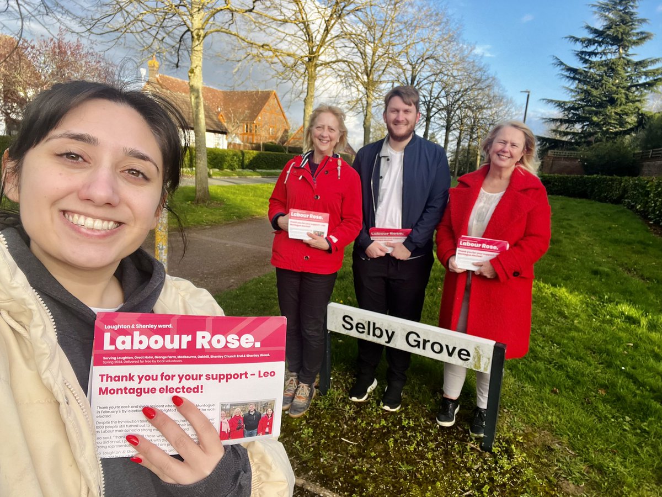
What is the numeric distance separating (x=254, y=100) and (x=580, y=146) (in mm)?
37718

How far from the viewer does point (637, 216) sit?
1335 centimetres

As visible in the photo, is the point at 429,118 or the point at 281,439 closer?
the point at 281,439

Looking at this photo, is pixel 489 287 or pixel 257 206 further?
pixel 257 206

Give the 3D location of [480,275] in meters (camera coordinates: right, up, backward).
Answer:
(1.02, -0.19, -2.64)

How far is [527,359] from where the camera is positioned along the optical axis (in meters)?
4.05

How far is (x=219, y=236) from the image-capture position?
8.40 metres

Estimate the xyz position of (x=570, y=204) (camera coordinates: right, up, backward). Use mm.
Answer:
(10979, 2039, -17719)

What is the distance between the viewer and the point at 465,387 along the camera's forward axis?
3459 mm

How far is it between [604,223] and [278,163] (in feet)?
79.6

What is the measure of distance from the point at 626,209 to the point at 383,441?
55.7 ft

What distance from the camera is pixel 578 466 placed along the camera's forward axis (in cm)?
260

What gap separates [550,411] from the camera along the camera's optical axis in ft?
10.4

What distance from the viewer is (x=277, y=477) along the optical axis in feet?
3.94

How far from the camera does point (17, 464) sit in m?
0.77

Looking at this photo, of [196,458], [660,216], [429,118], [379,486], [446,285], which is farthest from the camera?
[429,118]

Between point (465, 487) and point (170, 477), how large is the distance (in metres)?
2.10

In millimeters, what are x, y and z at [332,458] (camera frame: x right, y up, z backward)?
(13, -1425, -2619)

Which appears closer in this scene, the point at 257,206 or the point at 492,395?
the point at 492,395

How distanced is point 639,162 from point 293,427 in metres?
27.2

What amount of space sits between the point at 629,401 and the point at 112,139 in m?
4.21

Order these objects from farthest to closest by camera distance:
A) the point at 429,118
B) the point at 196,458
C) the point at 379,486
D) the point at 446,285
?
1. the point at 429,118
2. the point at 446,285
3. the point at 379,486
4. the point at 196,458

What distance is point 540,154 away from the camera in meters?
30.8
